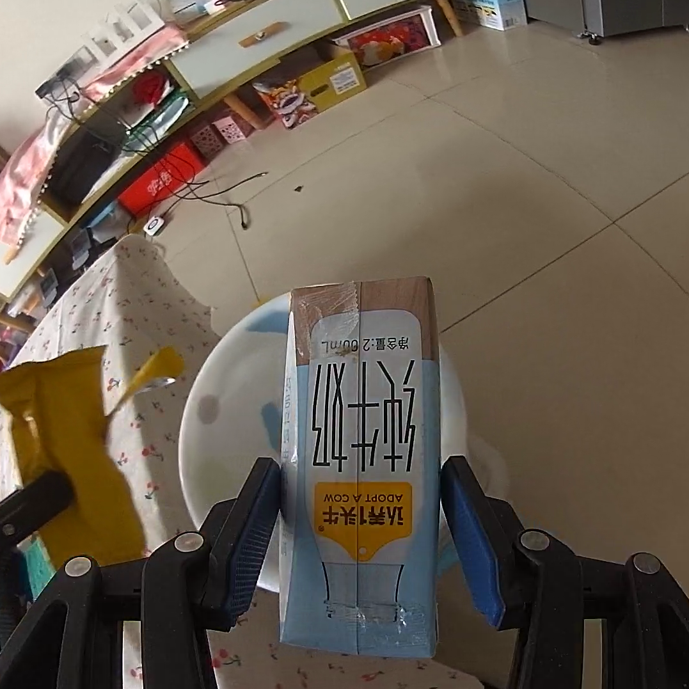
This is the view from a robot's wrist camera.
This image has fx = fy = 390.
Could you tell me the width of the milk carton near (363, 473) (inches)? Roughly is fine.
2 inches.
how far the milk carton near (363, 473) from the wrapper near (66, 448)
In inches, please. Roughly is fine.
5 inches.
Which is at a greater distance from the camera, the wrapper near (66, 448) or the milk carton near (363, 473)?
The wrapper.
